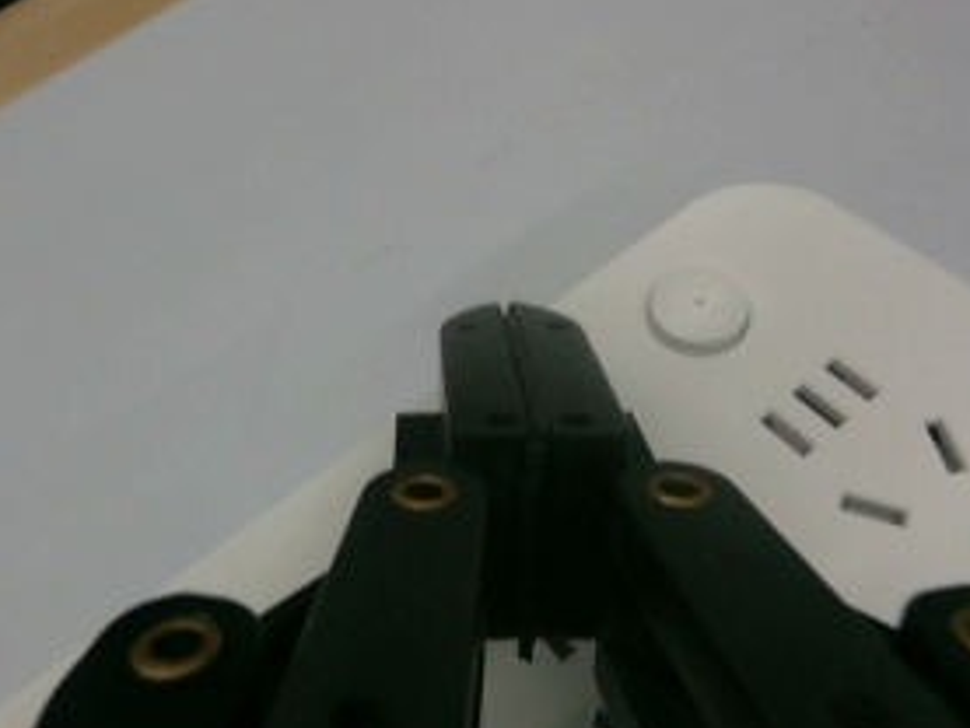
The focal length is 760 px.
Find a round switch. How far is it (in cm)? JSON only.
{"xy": [698, 302], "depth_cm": 11.7}
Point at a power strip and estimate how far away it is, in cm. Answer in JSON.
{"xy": [817, 369], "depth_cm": 11.0}
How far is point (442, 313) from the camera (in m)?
0.164
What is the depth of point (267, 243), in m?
0.184
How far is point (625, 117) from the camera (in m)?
0.186
